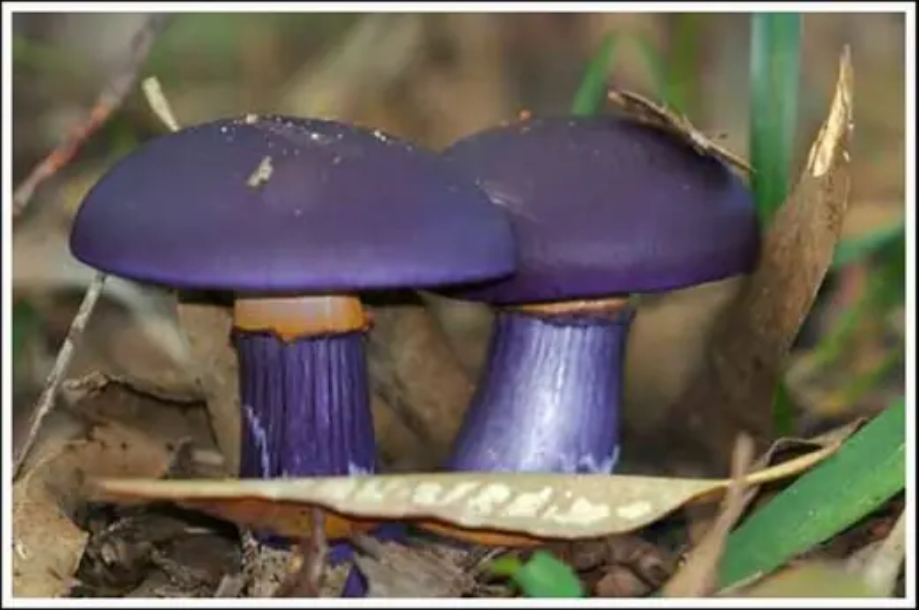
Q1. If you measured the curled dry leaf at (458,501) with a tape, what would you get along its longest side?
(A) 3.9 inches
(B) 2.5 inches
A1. (A)

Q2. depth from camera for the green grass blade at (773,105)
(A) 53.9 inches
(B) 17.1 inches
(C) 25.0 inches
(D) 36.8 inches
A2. (B)

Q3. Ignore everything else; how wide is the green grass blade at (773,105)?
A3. 0.3 inches.

